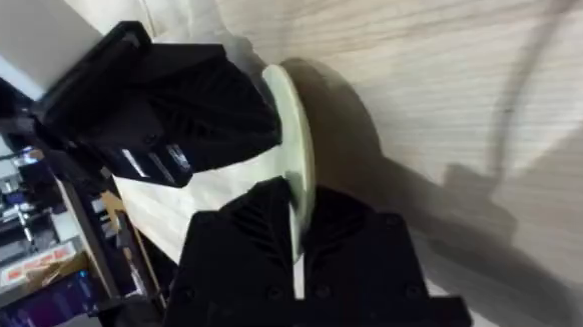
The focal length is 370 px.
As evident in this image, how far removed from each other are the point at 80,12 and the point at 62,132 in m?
0.471

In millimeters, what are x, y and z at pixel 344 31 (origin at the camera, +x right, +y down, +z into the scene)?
(25, -62, 172)

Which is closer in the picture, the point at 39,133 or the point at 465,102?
the point at 465,102

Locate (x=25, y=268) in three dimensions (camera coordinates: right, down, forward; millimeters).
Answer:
(-2150, 852, 2976)

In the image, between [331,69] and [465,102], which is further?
[331,69]

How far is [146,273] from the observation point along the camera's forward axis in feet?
5.019

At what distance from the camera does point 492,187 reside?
0.462ft

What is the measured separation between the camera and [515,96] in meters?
0.123

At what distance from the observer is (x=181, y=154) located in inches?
7.58

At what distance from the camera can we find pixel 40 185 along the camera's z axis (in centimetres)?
293.5

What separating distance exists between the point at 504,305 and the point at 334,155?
108 millimetres

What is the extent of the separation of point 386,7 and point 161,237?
635 millimetres

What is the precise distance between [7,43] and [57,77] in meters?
0.026

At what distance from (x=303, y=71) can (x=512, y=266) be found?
0.452ft

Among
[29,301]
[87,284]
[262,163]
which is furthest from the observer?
[87,284]

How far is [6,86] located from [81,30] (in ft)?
0.185

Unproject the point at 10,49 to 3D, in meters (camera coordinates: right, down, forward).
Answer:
(-0.146, -0.060, 0.192)

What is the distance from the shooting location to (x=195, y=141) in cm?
19.1

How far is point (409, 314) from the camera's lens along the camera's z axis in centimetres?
10.4

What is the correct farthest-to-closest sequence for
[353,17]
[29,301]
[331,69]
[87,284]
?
[87,284], [29,301], [331,69], [353,17]

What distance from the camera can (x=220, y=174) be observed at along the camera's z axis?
1.152ft

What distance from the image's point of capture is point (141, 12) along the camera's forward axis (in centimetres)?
36.7

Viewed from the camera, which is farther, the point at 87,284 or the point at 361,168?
the point at 87,284
